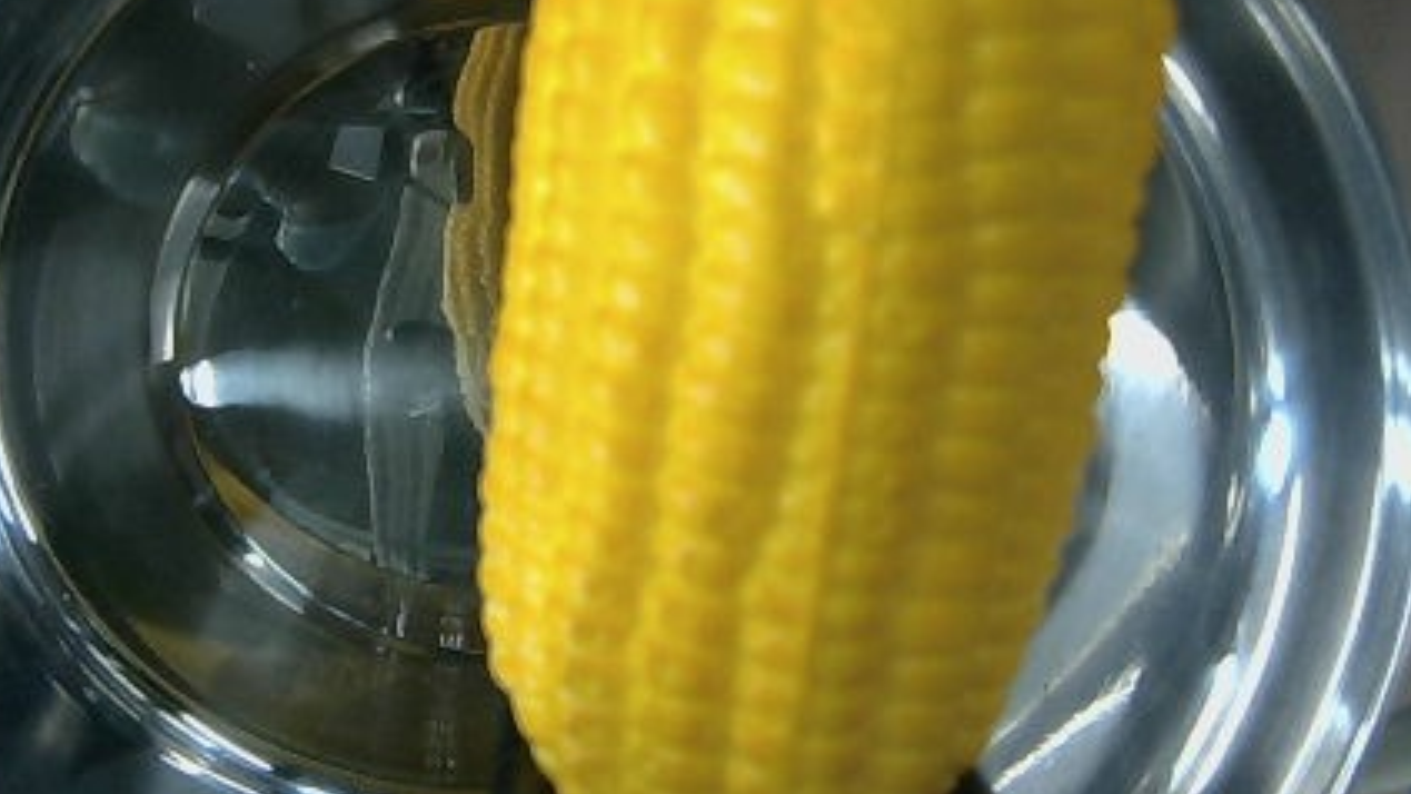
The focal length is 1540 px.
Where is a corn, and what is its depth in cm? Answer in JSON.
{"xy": [852, 11], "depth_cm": 11.3}
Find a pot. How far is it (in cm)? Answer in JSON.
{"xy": [25, 448], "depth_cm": 27.0}
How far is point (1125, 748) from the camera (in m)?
0.24
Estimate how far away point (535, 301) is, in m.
0.13
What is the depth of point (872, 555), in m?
0.12
